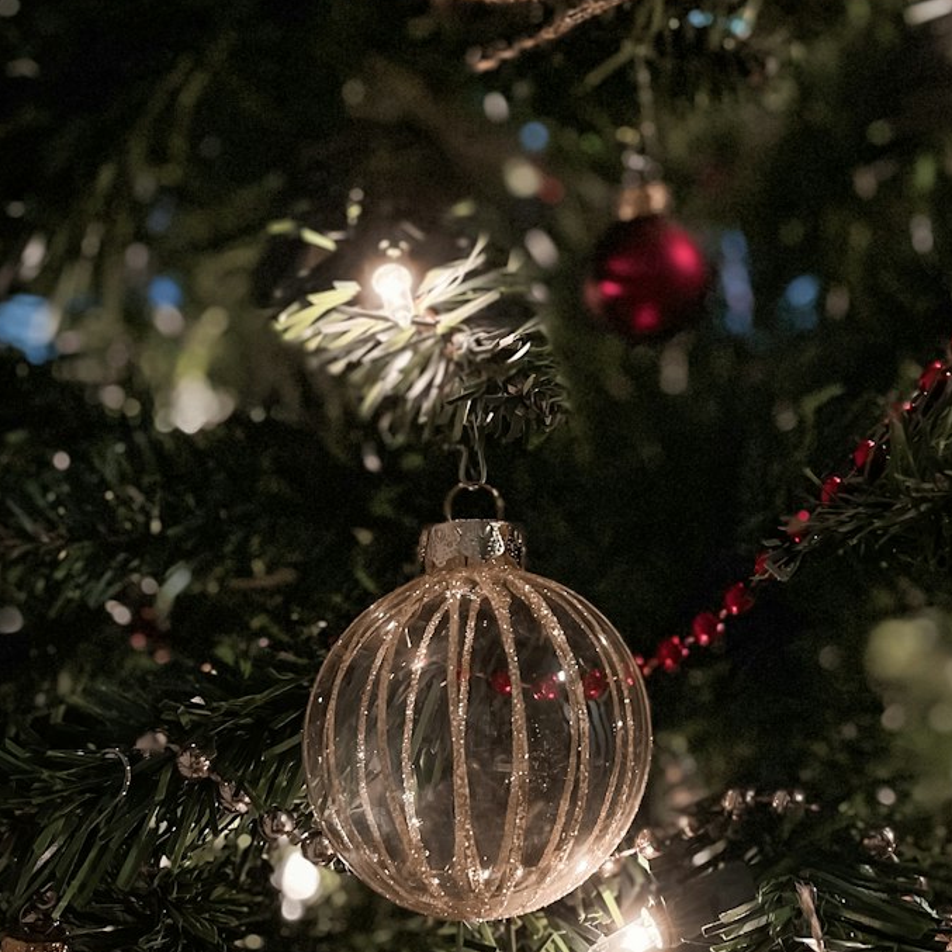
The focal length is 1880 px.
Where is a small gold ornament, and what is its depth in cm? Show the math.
Pixel: (477, 733)
Edge pixels: (461, 917), (495, 523)
Apparent size = √((495 − 461)² + (917 − 523)²) = 395 px
Actual size ≈ 7.6 cm
Distance = focal length × actual size / apparent size = 1880 × 7.6 / 395 = 36.2 cm
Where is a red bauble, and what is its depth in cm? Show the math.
Pixel: (647, 280)
Edge pixels: (634, 342), (660, 214)
Apparent size = √((660 − 634)² + (342 − 214)²) = 131 px
Actual size ≈ 3.1 cm
Distance = focal length × actual size / apparent size = 1880 × 3.1 / 131 = 44.5 cm
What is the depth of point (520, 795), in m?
0.359
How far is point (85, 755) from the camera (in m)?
0.386
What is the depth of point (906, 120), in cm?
48.7
